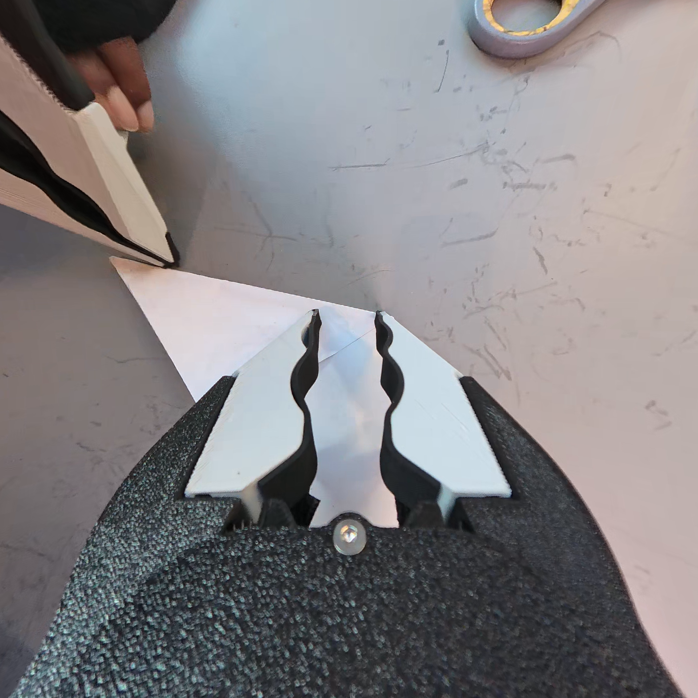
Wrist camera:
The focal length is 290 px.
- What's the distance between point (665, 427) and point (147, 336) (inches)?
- about 10.9 in
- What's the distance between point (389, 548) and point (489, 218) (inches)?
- about 6.2 in
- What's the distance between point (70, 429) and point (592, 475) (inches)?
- about 11.0 in
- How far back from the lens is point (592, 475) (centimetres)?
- about 15.4 cm
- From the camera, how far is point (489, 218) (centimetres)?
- about 15.2 cm
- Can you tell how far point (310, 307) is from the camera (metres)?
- about 0.155 m
